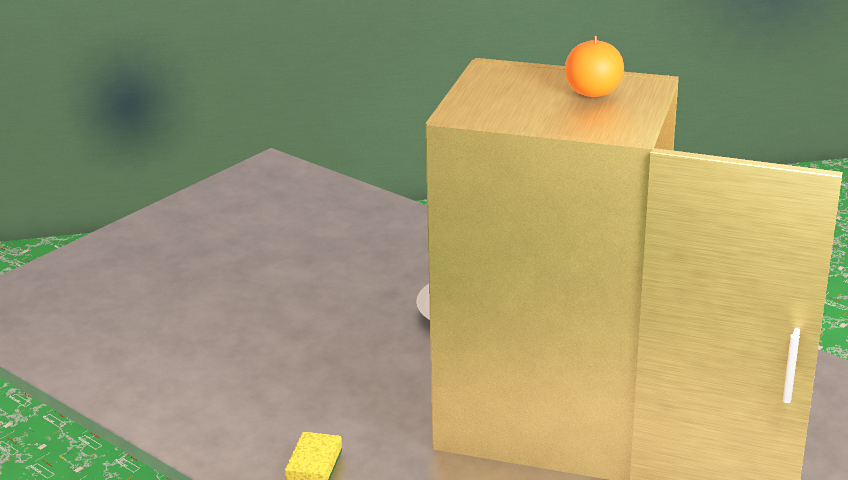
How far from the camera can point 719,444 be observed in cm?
194.6

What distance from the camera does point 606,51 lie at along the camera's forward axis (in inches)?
74.57

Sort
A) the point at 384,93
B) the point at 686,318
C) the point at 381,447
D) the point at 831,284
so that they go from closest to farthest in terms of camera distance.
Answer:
the point at 686,318
the point at 381,447
the point at 831,284
the point at 384,93

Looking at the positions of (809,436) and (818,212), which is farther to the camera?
(809,436)

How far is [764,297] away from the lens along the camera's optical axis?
1816 mm

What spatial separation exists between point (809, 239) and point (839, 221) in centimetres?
296.7

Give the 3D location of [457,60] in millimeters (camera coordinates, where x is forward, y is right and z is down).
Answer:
(4566, 109, -585)

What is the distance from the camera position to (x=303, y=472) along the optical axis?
203.7cm

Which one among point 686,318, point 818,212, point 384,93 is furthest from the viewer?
point 384,93

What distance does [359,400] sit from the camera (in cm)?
223.6

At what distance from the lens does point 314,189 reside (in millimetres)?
2896

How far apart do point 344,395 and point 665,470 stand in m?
0.541

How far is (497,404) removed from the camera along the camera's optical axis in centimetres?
204.4

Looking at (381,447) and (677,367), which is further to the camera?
(381,447)

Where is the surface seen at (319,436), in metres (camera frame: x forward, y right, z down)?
(2.108, -0.157, 0.296)

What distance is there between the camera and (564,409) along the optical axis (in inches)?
79.25

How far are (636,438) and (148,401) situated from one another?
78.7 centimetres

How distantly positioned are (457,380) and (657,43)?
9.344 ft

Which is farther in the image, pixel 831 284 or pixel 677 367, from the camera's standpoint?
pixel 831 284

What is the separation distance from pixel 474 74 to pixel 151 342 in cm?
78.1

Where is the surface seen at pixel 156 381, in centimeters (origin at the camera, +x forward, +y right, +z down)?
(229.5, -43.9, 23.2)

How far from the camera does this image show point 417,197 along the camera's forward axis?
4.781m

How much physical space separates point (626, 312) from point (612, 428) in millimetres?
197
